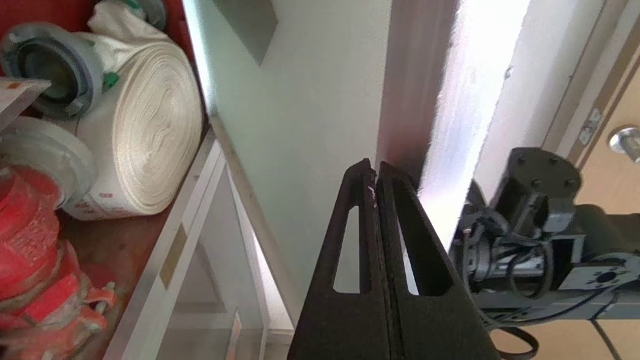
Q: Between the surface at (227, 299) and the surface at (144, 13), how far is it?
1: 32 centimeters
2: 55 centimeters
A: 2
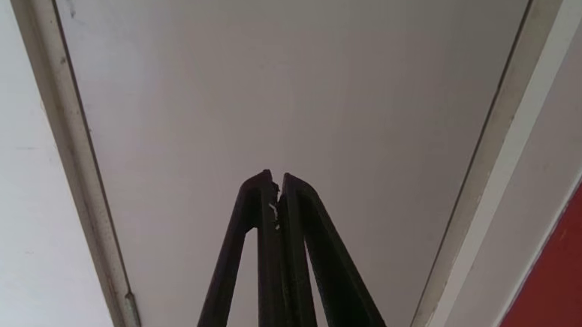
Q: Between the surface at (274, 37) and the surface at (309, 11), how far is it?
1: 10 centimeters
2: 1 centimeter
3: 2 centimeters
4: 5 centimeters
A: 4
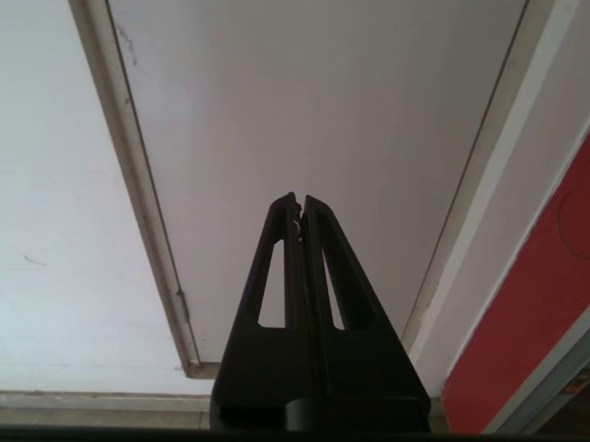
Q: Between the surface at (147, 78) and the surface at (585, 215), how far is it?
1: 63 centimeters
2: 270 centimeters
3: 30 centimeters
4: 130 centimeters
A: 1
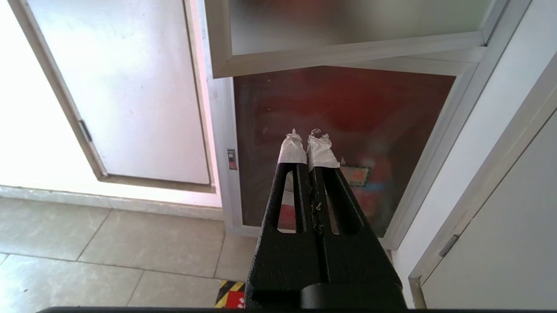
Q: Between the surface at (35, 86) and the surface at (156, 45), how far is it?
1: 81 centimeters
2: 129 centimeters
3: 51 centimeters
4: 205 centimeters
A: 3
